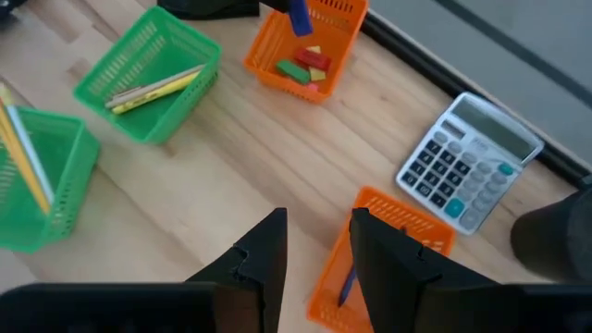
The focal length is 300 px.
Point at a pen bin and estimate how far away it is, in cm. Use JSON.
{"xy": [161, 47], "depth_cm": 41.7}
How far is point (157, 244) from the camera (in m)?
0.368
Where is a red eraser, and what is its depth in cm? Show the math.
Location: (317, 60)
Endpoints: (296, 53), (329, 64)
Apparent size = √((329 - 296)² + (64 - 53)²) = 35 px
Real size ≈ 4.9 cm
Distance from the camera = focal length × real size / apparent size = 300 × 4.9 / 35 = 42.0 cm
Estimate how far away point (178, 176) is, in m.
0.388
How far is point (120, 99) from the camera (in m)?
0.384
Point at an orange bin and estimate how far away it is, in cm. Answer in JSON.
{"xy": [346, 318], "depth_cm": 33.7}
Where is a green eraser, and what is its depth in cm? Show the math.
Location: (287, 66)
Endpoints: (278, 62), (309, 80)
Apparent size = √((309 - 278)² + (80 - 62)²) = 36 px
Real size ≈ 5.0 cm
Distance from the camera = focal length × real size / apparent size = 300 × 5.0 / 36 = 41.7 cm
